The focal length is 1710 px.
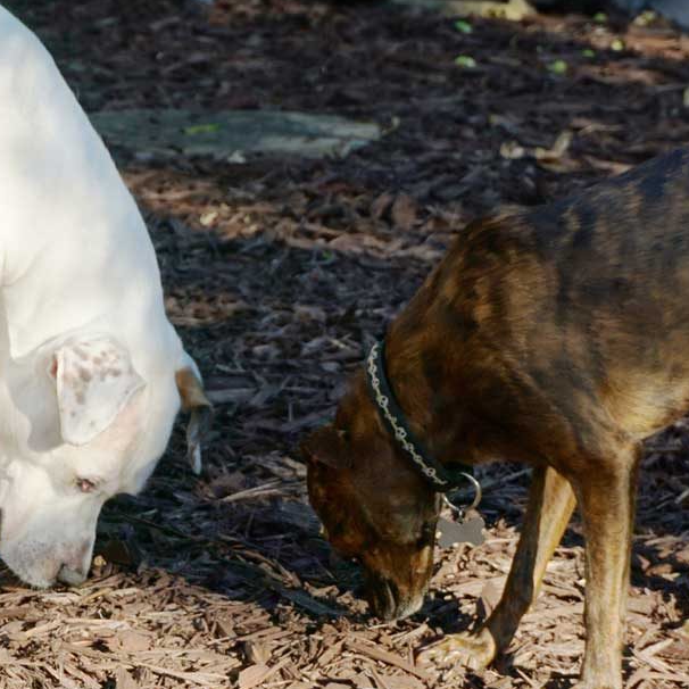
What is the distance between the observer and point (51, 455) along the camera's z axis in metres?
4.11

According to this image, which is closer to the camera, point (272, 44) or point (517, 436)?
point (517, 436)

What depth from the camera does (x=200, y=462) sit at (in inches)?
182

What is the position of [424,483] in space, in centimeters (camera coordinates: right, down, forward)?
(18, 32, 399)

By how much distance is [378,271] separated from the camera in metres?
6.46

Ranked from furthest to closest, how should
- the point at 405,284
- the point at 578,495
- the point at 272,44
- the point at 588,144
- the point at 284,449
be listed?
the point at 272,44 → the point at 588,144 → the point at 405,284 → the point at 284,449 → the point at 578,495

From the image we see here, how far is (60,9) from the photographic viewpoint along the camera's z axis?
10.5m

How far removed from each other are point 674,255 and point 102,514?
1.77 meters

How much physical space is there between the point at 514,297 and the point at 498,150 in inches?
162

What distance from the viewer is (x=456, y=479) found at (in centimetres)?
397

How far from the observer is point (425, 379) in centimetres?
396

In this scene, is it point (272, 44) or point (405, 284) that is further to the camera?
point (272, 44)

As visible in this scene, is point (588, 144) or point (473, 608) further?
point (588, 144)

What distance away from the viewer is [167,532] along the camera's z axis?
4684 mm

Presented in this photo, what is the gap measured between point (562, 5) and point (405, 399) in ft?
25.1

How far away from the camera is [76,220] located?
160 inches

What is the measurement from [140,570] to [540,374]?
1.28 m

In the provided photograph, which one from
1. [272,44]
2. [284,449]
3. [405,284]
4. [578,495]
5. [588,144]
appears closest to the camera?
[578,495]

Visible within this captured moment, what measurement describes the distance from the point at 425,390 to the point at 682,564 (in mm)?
1080

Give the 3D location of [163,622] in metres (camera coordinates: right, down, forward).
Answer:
(-0.45, 0.69, 4.22)

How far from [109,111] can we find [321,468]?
4.76 m

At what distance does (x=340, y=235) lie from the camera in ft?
22.4

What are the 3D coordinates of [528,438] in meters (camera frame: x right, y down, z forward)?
(0.41, 0.21, 3.86)
